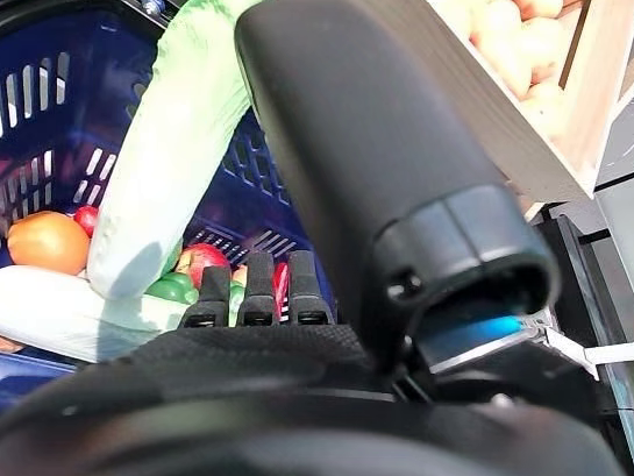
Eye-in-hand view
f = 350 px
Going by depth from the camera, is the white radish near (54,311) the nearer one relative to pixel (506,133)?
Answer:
yep
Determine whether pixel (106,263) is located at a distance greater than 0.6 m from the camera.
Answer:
nope
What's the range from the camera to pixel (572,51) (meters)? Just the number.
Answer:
0.483
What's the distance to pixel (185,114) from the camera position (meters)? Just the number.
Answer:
0.260
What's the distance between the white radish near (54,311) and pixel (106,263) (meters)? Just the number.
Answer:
0.064
